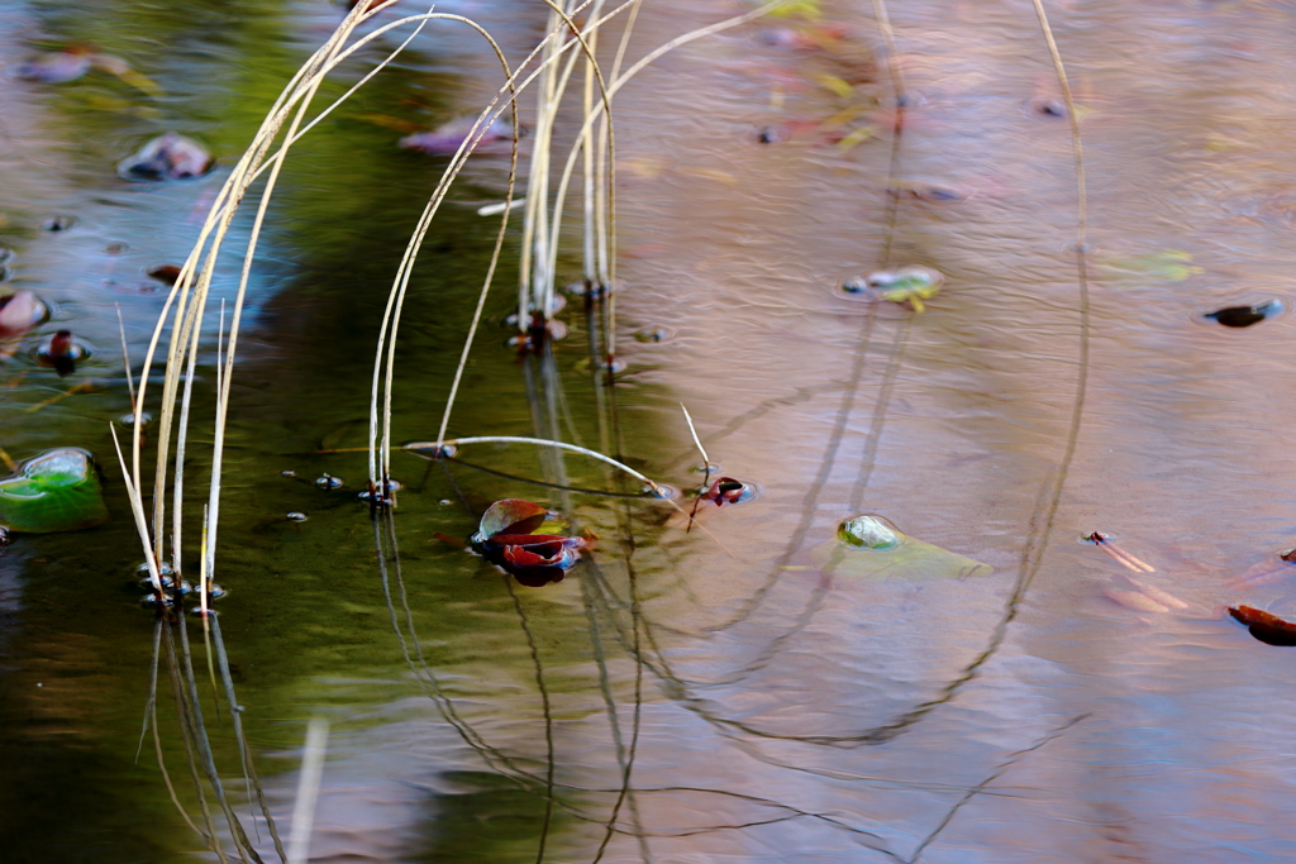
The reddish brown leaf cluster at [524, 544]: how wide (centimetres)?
About 5 cm.

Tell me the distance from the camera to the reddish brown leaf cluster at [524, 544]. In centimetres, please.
About 96 cm.

